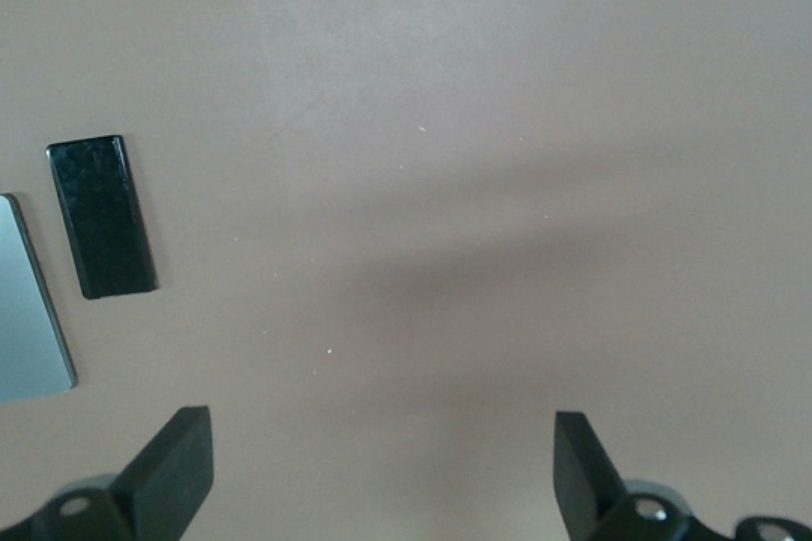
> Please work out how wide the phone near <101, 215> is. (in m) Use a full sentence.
The width of the phone near <101, 215> is 0.078 m.
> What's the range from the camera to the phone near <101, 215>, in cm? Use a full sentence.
The distance between the lens and the phone near <101, 215> is 56.9 cm.
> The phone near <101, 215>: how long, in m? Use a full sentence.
The physical length of the phone near <101, 215> comes to roughly 0.159 m.
